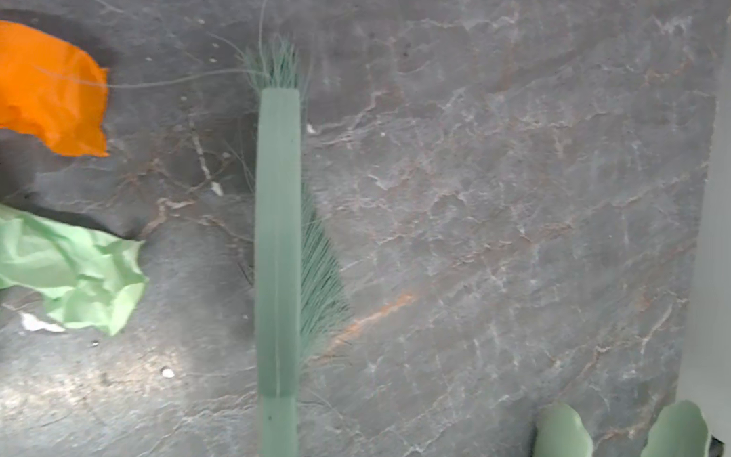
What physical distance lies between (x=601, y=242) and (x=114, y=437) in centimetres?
29.3

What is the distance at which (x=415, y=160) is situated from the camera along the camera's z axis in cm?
23.2

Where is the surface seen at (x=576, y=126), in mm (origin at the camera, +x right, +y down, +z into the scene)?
(115, -54, 286)

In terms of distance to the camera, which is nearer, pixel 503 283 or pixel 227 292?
pixel 227 292

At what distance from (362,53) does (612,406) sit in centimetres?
29.1

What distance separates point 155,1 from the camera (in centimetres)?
15.8

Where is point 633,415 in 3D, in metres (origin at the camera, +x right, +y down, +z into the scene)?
(0.184, 0.124, 0.367)

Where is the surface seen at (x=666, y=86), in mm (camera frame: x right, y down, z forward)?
(177, -81, 320)

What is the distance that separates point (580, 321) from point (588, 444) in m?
0.068

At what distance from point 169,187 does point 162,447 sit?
10.8 centimetres

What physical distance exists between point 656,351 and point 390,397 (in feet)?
0.724

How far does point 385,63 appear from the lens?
214 millimetres

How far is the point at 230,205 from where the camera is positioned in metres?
0.186

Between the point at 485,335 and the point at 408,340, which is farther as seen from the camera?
the point at 485,335

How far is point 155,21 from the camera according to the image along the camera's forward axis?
0.160 metres

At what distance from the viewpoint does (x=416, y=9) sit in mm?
218

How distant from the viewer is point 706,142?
0.352 m

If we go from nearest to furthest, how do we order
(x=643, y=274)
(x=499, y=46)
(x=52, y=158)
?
(x=52, y=158) → (x=499, y=46) → (x=643, y=274)

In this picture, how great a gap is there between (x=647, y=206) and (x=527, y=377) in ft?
0.424

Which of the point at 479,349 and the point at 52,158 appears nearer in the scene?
the point at 52,158

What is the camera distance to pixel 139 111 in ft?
0.530

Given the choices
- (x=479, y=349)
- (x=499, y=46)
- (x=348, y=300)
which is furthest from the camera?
(x=479, y=349)

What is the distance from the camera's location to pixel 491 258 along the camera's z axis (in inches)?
10.60
